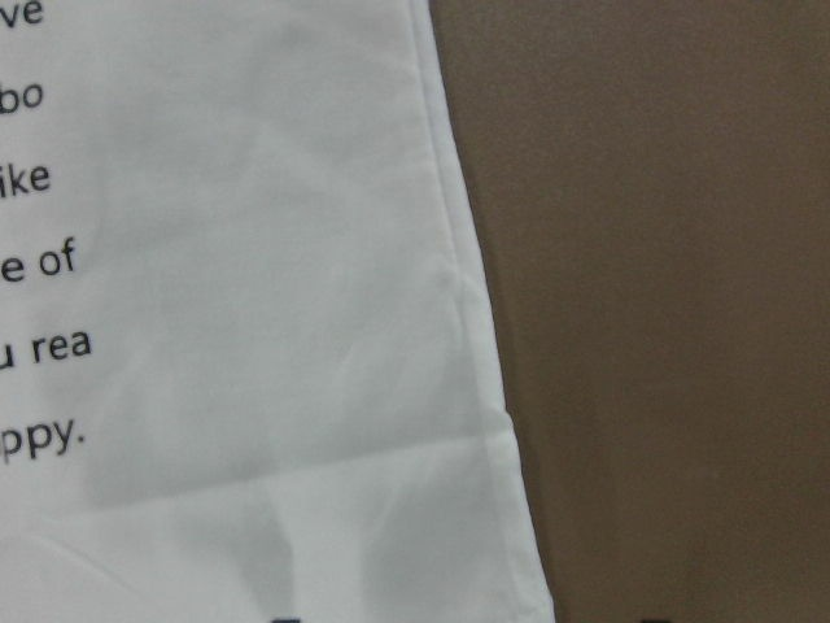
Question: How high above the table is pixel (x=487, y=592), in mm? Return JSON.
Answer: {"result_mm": 0}

